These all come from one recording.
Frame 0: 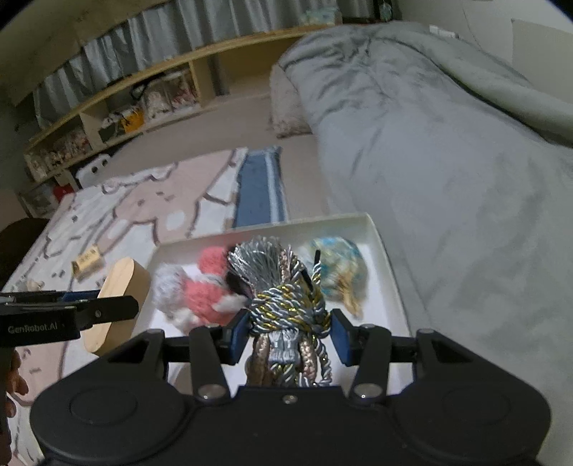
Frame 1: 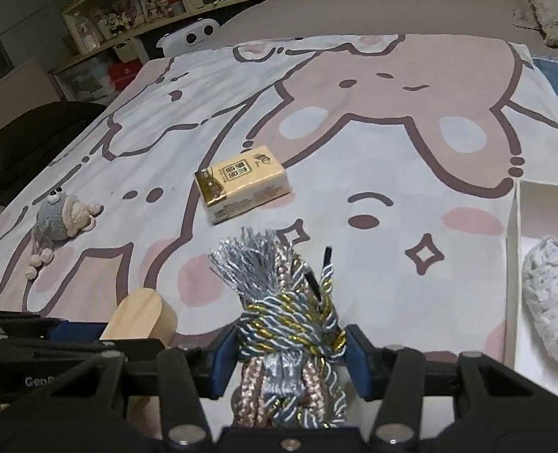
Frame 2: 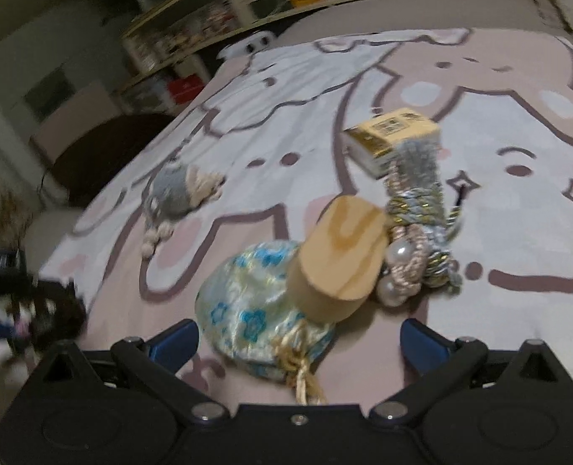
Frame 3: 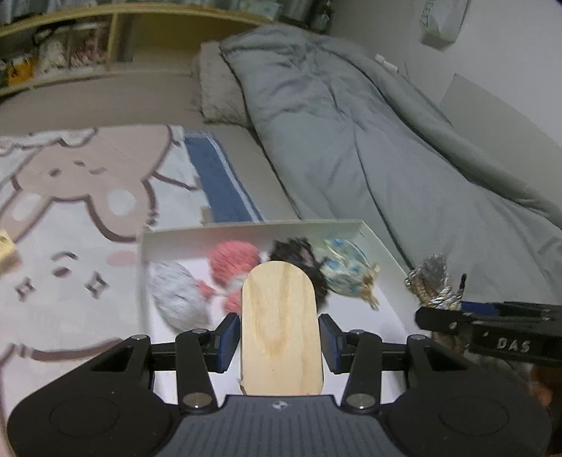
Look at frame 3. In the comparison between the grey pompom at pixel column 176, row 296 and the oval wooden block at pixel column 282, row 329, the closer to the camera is the oval wooden block.
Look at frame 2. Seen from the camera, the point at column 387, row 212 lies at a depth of 18.7 centimetres.
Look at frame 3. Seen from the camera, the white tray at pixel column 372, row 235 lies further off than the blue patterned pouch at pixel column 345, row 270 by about 5.5 centimetres.
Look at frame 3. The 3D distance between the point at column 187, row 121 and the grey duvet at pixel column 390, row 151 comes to 52.5 centimetres.
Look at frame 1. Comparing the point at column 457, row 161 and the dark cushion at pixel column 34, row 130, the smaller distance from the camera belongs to the point at column 457, row 161.
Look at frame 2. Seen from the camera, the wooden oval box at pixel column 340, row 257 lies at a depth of 16.3 centimetres.
